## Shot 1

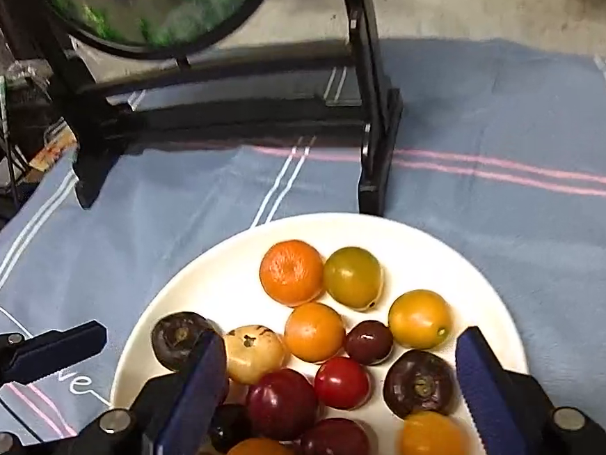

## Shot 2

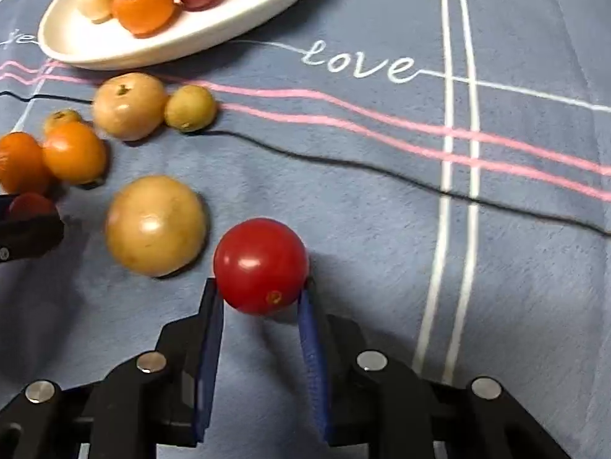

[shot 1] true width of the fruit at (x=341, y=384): 3.2 centimeters
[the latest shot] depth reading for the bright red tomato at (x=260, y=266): 10.7 centimeters
